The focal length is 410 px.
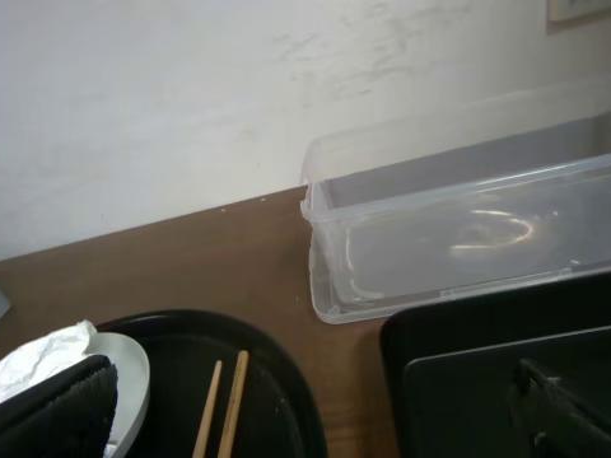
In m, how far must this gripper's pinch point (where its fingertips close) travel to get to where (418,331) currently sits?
0.206

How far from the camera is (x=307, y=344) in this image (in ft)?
1.124

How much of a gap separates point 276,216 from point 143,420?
1.046 ft

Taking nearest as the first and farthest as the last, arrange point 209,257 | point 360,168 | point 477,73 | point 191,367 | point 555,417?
point 555,417 < point 191,367 < point 360,168 < point 209,257 < point 477,73

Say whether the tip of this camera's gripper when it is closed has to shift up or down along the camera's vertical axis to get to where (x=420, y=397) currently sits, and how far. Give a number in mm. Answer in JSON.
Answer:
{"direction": "down", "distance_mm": 76}

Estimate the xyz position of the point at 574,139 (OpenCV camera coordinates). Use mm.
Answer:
(304, -101, 460)

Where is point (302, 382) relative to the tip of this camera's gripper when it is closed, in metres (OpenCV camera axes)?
(-0.003, 0.070, 0.187)

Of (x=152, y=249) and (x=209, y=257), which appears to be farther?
(x=152, y=249)

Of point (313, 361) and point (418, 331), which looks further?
point (313, 361)

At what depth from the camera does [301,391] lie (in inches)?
11.03

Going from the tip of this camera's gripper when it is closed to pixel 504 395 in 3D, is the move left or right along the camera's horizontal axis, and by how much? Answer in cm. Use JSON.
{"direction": "right", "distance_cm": 12.3}

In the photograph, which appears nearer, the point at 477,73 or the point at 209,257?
the point at 209,257

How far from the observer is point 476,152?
0.468 metres

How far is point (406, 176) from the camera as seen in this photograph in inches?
18.89

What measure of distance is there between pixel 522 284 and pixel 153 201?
52.0 centimetres

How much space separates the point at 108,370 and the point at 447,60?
0.571 m

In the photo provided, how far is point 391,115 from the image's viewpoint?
580 millimetres

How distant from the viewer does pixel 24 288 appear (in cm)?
57.6

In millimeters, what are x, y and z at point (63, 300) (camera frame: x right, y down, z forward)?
(-302, 90, 515)

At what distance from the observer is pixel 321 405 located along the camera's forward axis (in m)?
0.288

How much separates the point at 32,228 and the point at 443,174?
0.624 metres

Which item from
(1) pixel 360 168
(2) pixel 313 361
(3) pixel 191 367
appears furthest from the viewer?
(1) pixel 360 168

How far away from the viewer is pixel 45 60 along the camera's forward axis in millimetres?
536

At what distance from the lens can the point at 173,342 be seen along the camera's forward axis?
38.2cm

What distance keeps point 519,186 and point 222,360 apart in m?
0.265

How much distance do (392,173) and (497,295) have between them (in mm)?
231

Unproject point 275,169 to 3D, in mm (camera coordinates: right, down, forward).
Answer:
(-44, -88, 618)
